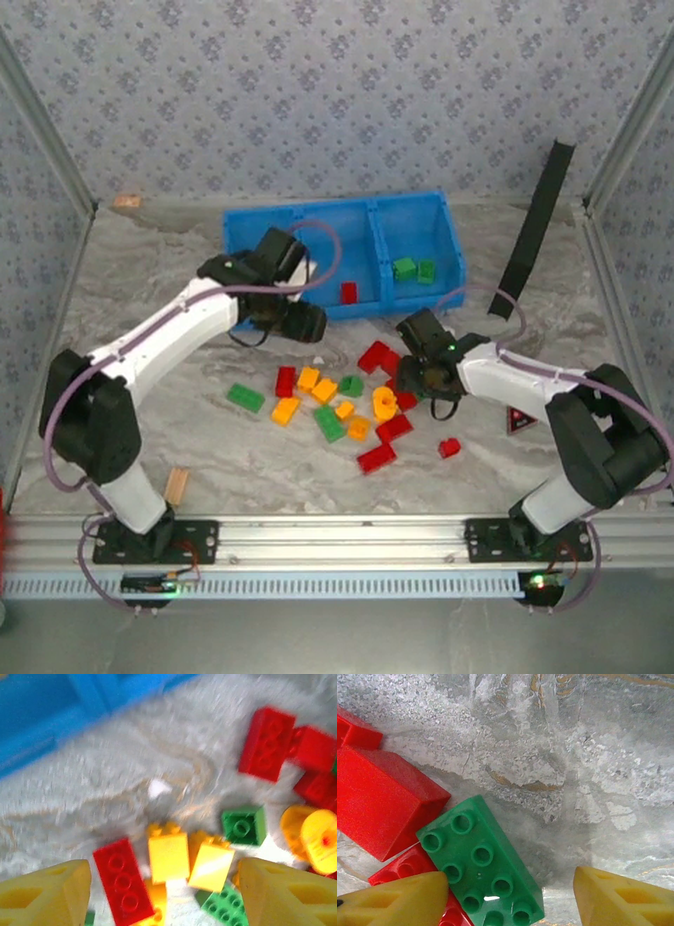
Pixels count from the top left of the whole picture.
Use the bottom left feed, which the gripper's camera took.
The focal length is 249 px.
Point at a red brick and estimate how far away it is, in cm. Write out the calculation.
Position in the image: (121, 881)
Edges: (104, 889), (141, 877)
Apparent size = √((141 - 104)² + (889 - 877)²) = 39 px
Actual size ≈ 3.2 cm
Depth = focal length · actual size / apparent size = 249 · 3.2 / 39 = 20.4 cm
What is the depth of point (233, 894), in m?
0.228
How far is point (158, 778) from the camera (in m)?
0.228
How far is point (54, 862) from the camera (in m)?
0.218
